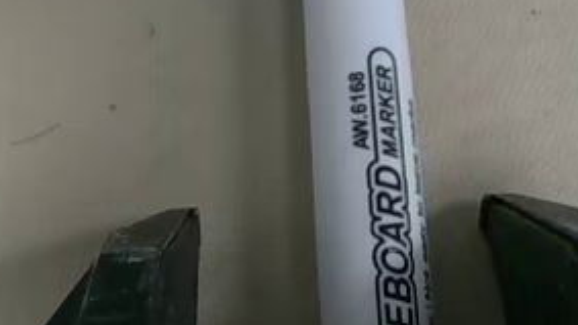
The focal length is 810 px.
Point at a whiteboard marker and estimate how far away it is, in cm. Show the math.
Pixel: (360, 240)
Opposite edges: (318, 257), (428, 251)
Size in pixels = √((428 - 318)² + (257 - 251)²) = 110 px
Physical size ≈ 1.3 cm
Depth = focal length · physical size / size in pixels = 810 · 1.3 / 110 = 9.6 cm
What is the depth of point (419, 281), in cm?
9.5
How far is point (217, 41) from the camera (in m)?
0.12
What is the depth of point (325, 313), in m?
0.10
